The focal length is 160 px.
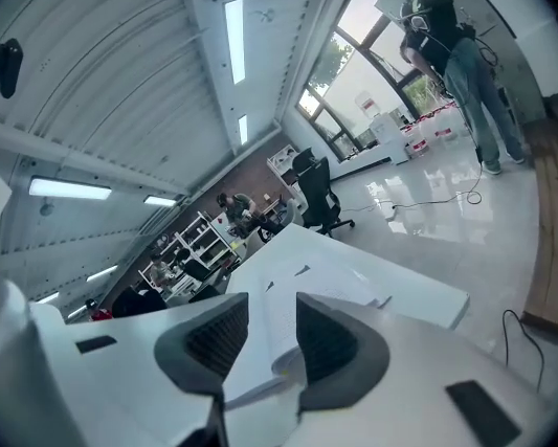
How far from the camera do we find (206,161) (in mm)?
3813

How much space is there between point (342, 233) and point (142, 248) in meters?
5.283

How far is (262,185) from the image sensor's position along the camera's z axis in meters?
4.594

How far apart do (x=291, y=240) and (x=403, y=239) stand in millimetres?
1087

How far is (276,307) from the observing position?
0.779 feet

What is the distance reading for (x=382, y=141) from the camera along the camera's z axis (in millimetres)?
2140

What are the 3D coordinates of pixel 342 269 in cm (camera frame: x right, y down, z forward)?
(11.2, 8.1, 26.3)

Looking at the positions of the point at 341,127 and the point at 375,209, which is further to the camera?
the point at 341,127

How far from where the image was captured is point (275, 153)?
4.712m

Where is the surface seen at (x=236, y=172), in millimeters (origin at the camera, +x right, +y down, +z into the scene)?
(-1282, -1540, 4491)

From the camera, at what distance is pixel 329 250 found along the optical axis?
359 millimetres

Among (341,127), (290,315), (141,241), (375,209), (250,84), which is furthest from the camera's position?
(141,241)

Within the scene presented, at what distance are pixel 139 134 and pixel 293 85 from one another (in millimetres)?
3376

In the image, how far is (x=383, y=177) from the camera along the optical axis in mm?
2274

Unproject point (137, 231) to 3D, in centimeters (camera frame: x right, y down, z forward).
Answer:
(-393.1, 26.9, 348.6)

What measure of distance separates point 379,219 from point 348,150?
2.879 metres

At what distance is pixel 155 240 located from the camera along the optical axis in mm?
3980

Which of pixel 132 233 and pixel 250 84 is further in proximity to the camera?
pixel 132 233

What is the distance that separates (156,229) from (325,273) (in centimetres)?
525.4

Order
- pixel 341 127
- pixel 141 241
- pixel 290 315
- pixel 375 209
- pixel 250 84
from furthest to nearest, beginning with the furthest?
pixel 141 241 > pixel 341 127 > pixel 250 84 > pixel 375 209 > pixel 290 315

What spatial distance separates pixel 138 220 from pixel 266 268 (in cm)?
455.2

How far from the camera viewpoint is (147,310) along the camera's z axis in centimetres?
82.8

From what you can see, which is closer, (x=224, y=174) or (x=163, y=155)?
(x=163, y=155)
